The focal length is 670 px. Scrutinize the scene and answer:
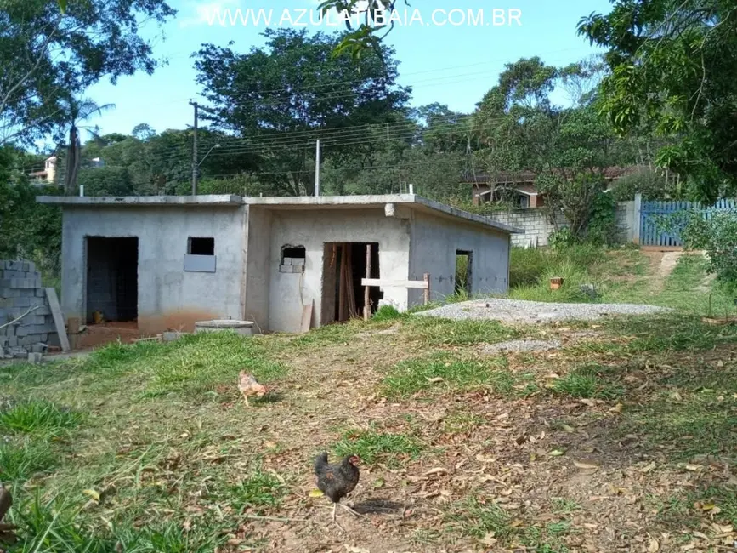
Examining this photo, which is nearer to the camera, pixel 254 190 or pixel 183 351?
pixel 183 351

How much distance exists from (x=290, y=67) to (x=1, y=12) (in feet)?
32.7

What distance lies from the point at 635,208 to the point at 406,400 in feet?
58.2

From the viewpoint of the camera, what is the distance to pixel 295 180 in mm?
28938

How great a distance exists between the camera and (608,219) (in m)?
20.7

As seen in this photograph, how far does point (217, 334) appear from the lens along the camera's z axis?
9117 mm

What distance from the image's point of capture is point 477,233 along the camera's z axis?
51.7 ft

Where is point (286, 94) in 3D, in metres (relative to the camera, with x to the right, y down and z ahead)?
(-3.25, -7.23, 26.50)

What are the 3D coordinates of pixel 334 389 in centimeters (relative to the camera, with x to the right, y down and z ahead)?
(-29, 95, 558)

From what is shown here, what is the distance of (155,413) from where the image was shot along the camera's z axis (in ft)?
16.6

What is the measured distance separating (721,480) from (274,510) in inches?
89.9

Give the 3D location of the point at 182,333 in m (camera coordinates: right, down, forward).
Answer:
(-3.07, 0.94, 10.95)

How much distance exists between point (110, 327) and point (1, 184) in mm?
3580

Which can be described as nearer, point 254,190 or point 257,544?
point 257,544

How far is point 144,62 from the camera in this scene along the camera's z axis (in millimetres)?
24828

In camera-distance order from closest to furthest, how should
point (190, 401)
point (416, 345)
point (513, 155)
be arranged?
point (190, 401), point (416, 345), point (513, 155)

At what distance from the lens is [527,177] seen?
26594mm

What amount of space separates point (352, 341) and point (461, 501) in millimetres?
4686

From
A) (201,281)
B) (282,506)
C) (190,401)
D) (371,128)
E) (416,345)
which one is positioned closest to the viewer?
(282,506)

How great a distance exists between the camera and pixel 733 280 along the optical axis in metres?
10.6

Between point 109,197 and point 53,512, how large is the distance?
1148 cm

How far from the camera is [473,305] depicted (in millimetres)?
9664

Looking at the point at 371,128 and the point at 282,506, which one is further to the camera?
the point at 371,128
